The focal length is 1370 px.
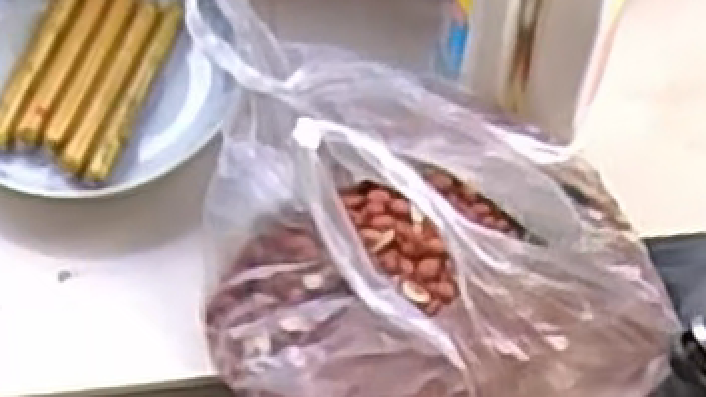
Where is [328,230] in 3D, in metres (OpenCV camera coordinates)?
(-0.012, 0.015, 0.647)

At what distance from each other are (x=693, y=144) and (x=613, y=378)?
8.91 inches

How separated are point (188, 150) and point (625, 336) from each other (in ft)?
0.870

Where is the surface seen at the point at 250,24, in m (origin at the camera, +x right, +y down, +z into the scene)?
(-0.055, -0.093, 0.736)

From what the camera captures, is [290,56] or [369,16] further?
[369,16]

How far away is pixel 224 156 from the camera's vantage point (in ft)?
2.373

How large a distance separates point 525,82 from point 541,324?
0.207 meters

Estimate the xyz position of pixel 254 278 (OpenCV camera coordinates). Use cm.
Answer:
(-5.3, 4.3, 73.0)

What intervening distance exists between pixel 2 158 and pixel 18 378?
5.15 inches

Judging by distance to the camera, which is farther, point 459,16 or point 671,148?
point 671,148

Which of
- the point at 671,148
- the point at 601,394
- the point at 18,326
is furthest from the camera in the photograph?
the point at 671,148

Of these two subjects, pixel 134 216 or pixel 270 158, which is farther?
pixel 134 216

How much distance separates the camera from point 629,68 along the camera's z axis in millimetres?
868

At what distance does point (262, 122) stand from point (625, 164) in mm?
241

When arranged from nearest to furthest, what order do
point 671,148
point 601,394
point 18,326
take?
1. point 601,394
2. point 18,326
3. point 671,148

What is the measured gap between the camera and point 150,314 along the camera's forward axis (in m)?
0.761

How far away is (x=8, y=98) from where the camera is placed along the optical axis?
0.804 meters

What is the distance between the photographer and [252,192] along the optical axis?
2.372 ft

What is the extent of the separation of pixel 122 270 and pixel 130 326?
4.9 cm

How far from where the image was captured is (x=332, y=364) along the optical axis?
2.231ft

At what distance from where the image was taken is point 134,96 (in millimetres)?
805

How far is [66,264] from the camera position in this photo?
787mm

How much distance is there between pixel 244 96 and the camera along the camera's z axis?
2.438 ft
